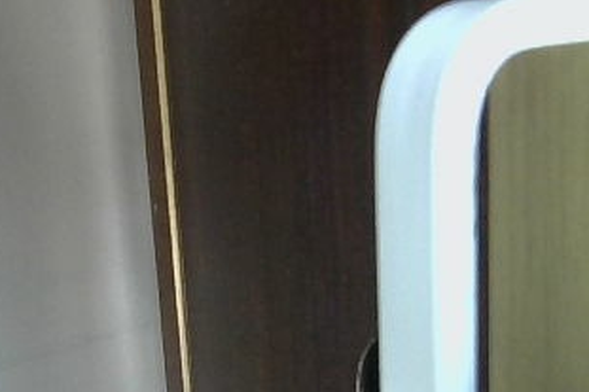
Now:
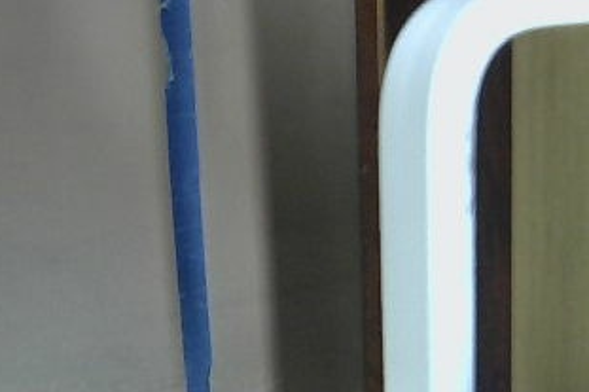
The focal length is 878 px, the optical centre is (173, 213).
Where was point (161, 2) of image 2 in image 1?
out of view
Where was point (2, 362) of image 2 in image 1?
out of view
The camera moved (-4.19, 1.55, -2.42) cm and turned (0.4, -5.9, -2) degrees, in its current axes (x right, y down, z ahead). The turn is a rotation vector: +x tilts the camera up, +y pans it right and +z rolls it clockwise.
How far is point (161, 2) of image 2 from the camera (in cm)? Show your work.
Match in image 1: out of view, so can't triangulate
Estimated depth ~ 26.2 cm
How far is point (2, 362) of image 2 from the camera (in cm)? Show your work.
Match in image 1: out of view, so can't triangulate
Estimated depth ~ 26.0 cm
